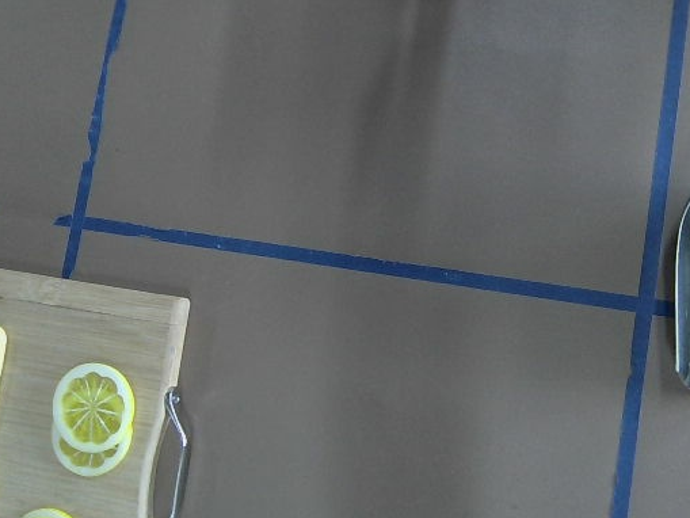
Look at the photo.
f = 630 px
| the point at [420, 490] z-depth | 41 cm. |
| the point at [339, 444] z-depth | 42 cm. |
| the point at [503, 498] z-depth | 40 cm. |
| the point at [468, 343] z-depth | 41 cm. |
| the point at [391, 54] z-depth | 43 cm. |
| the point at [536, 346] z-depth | 40 cm. |
